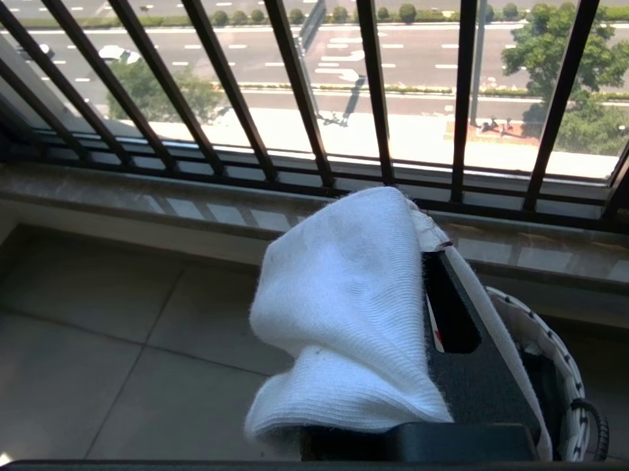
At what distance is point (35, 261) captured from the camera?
4.362ft

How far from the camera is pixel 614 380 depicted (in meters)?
0.776

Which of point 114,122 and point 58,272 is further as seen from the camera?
point 58,272

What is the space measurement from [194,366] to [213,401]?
0.104m

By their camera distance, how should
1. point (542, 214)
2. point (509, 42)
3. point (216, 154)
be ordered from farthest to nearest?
point (216, 154) > point (542, 214) > point (509, 42)

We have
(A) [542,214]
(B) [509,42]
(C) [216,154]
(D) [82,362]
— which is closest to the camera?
(B) [509,42]

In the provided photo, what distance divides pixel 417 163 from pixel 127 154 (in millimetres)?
651

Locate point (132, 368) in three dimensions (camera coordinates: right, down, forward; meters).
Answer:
(-0.446, 0.330, 1.092)

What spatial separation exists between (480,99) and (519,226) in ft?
0.843

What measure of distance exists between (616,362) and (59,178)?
132.9 centimetres

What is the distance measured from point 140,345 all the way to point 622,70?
3.738ft

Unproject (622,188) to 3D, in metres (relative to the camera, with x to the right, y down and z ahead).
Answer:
(0.461, -0.070, 0.589)

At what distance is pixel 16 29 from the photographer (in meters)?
0.781

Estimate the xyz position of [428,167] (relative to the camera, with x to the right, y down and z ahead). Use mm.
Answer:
(205, -122, 750)

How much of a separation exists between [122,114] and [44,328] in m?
0.663

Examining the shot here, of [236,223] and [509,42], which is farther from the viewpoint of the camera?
[236,223]

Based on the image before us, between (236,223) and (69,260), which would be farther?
(69,260)

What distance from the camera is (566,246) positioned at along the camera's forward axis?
679mm

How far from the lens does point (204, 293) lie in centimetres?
113.6

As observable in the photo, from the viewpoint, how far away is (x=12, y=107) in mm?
1070

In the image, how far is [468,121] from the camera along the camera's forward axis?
61.8 centimetres

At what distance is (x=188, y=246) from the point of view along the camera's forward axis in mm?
1128

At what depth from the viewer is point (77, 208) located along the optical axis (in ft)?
3.470
